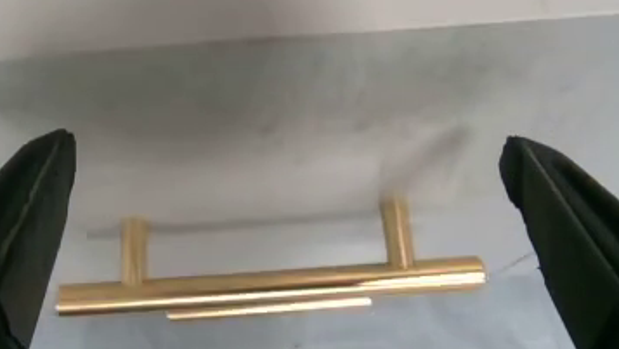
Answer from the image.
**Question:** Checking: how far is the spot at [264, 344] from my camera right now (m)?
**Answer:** 0.651 meters

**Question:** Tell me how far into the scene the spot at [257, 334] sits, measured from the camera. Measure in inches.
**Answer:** 25.7 inches

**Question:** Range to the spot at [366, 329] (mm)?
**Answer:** 659 millimeters

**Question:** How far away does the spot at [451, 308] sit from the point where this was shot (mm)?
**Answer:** 668 millimeters

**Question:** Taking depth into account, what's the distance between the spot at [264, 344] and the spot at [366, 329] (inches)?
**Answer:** 4.6 inches

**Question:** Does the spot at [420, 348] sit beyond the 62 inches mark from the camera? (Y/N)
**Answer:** N

